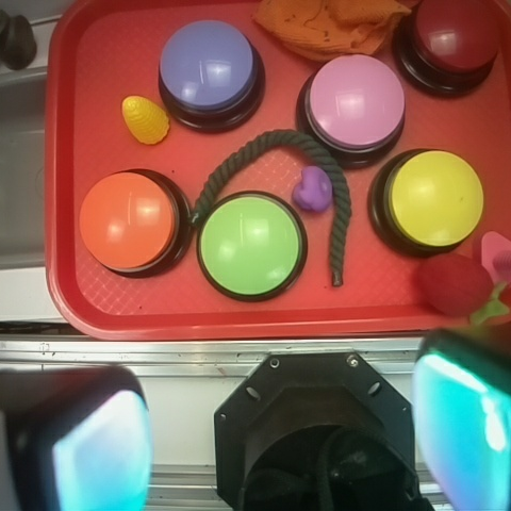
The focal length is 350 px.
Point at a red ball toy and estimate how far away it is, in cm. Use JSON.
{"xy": [454, 282], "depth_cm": 25.0}
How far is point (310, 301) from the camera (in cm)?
28.7
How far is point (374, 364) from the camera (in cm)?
27.8
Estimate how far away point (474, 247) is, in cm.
28.9
